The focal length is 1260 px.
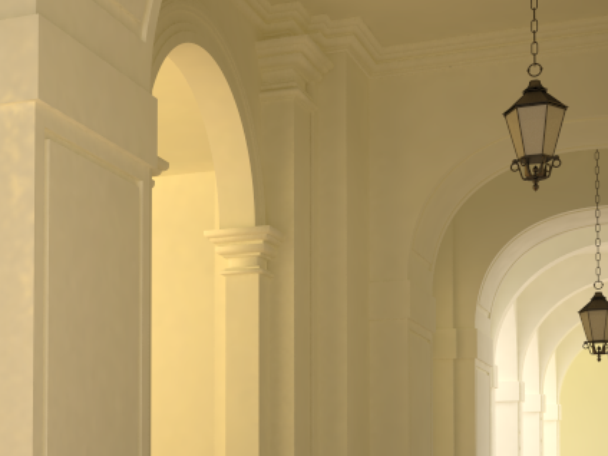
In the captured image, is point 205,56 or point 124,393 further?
point 205,56

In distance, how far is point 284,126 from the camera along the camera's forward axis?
13194mm

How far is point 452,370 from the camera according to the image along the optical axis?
60.4 feet

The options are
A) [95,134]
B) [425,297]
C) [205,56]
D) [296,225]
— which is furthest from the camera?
[425,297]

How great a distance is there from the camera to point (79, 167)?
21.9 ft

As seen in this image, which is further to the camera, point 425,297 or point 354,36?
point 425,297

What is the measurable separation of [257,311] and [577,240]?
1233cm

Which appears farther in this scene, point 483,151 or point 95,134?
point 483,151

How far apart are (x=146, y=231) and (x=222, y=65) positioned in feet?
15.7

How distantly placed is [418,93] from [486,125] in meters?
0.87

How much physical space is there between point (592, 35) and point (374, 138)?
2482 millimetres

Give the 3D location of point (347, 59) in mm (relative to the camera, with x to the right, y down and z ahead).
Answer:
(435, -1755, 14040)

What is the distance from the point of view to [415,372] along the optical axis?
14.5 m

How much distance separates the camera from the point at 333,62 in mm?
14016

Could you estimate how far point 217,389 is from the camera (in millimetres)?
12849

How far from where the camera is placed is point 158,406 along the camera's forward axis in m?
19.7

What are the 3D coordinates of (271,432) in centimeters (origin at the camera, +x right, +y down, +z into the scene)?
(-31, 205, 1259)

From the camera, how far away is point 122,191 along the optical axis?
23.6 ft

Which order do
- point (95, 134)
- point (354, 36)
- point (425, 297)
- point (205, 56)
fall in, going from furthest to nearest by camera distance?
point (425, 297) → point (354, 36) → point (205, 56) → point (95, 134)

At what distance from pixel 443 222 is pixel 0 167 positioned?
9.79m

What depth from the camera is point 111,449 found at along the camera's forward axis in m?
6.76

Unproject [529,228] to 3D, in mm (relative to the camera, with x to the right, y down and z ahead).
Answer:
(3203, 61, 18807)

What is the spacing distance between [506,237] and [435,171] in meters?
4.51
